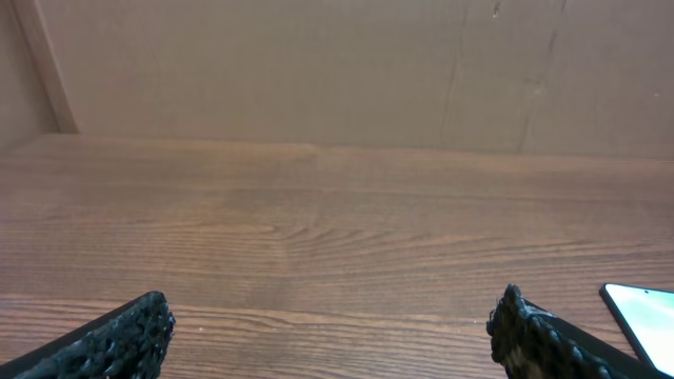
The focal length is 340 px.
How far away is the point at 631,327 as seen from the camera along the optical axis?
0.28m

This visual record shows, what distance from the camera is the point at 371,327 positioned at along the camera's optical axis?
0.945 feet

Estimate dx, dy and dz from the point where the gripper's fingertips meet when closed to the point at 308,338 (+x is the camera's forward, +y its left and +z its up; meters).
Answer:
(0.182, 0.023, -0.087)

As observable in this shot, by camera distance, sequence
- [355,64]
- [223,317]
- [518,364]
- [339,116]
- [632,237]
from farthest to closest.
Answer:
[339,116] > [355,64] > [632,237] > [223,317] > [518,364]

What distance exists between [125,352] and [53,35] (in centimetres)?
70.5

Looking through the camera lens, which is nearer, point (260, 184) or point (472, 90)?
point (260, 184)

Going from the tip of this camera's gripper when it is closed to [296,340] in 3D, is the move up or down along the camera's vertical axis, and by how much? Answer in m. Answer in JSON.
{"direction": "down", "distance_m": 0.088}

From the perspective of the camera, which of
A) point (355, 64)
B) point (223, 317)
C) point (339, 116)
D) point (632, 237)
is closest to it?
point (223, 317)

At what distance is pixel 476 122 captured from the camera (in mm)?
600

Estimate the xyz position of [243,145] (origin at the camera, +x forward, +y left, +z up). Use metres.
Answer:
(0.614, 0.169, 0.079)

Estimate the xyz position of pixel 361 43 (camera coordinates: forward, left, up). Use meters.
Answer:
(0.546, -0.038, 0.234)

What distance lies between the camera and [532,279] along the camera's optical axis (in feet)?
1.12

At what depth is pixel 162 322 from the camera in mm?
92

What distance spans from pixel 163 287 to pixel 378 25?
46.8 centimetres

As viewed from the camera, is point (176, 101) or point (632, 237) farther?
point (176, 101)

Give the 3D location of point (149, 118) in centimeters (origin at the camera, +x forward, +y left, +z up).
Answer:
(62.4, 34.7, 13.1)

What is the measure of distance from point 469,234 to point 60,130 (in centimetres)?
74.3

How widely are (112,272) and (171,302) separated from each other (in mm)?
83

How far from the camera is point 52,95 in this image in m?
0.61

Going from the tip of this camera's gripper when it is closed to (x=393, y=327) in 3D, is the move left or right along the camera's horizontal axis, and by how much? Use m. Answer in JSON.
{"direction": "right", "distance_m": 0.048}

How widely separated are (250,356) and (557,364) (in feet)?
0.79

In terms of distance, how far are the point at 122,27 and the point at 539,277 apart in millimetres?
687

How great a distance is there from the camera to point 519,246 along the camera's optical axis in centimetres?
38.6

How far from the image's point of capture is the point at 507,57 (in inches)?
21.51

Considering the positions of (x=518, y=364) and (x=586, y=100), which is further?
(x=586, y=100)

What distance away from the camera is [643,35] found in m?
0.52

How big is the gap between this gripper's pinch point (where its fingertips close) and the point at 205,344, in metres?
0.22
